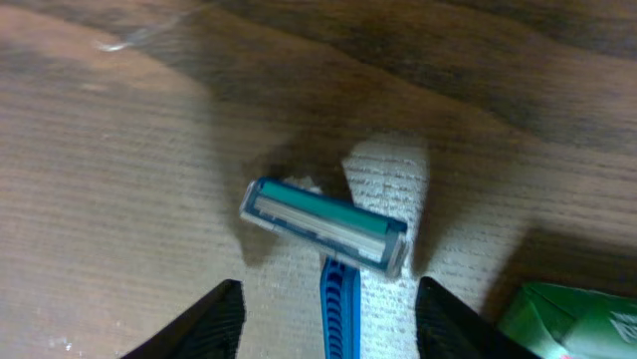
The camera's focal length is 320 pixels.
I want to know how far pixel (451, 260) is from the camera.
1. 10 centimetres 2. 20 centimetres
1.
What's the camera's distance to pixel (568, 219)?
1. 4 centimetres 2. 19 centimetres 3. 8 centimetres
3.
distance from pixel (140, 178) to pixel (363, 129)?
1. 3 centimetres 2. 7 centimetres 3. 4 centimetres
2.
